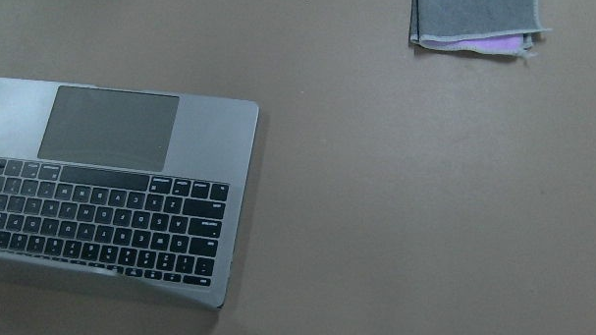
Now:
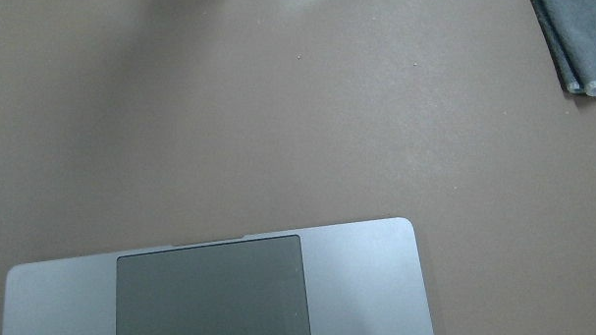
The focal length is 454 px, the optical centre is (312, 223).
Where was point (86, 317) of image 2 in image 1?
[29, 118]
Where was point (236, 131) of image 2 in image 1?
[165, 20]
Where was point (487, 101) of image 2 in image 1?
[349, 36]
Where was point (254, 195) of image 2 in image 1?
[163, 66]
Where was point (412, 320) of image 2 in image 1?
[234, 168]
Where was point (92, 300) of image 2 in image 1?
[36, 108]
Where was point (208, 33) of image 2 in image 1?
out of view
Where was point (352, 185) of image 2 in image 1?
[231, 74]
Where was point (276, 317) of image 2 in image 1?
[147, 146]
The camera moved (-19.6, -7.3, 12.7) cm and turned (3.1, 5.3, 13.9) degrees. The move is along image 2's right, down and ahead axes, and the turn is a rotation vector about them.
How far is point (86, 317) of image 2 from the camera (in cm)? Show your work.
Same point in image 1: (29, 118)
Lens distortion: small
Without the rotation = (29, 118) rotated by (-3.1, -5.3, -13.9) degrees = (-46, 217)
Parallax in x = -46 - 86 = -132 px
Pixels from centre = -46 - 312 = -358 px
Depth = (focal length * move right - pixels from centre * move ahead) / parallax = (454 * (-19.6) - (-358) * 12.7) / (-132) = (-8898.4 - (-4546.6)) / (-132) = -4351.8 / (-132) = 33.0 cm
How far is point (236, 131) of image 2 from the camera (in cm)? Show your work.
Same point in image 1: (165, 20)
Lens distortion: small
Without the rotation = (165, 20) rotated by (-3.1, -5.3, -13.9) degrees = (78, 88)
Parallax in x = 78 - 236 = -158 px
Pixels from centre = 78 - 312 = -234 px
Depth = (focal length * move right - pixels from centre * move ahead) / parallax = (454 * (-19.6) - (-234) * 12.7) / (-158) = (-8898.4 - (-2971.8)) / (-158) = -5926.6 / (-158) = 37.5 cm
